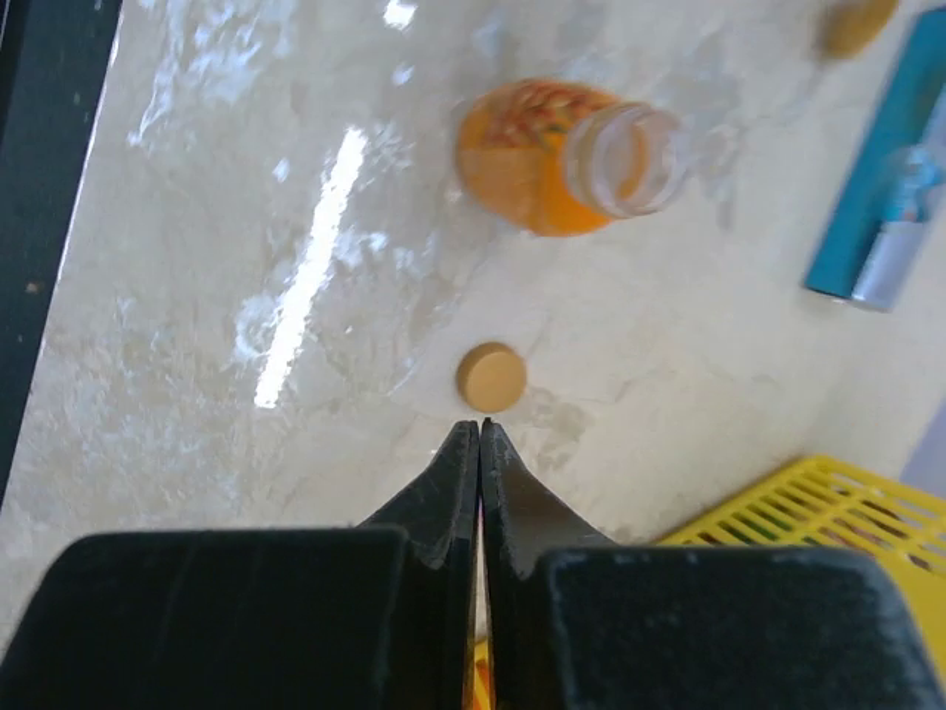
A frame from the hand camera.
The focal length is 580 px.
The width of the bottle is 5.7 cm.
Given the bottle and the basket at (819,502), the farther one from the lens is the basket.
